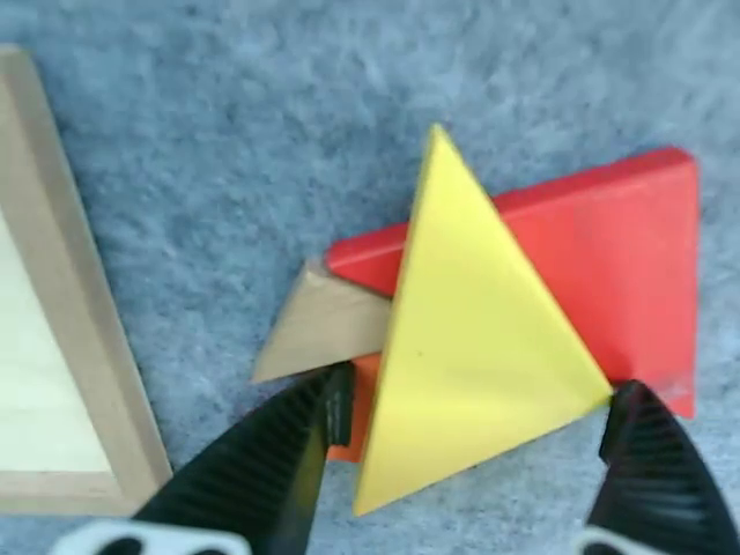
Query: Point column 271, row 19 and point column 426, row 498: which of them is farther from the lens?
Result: Point column 426, row 498.
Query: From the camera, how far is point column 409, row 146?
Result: 3.7 inches.
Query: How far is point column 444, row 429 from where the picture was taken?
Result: 4.3 inches.
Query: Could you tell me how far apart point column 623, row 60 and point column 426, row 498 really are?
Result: 5.0 inches.
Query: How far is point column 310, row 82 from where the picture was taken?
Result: 3.5 inches.
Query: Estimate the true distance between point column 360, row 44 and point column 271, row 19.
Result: 0.6 inches.
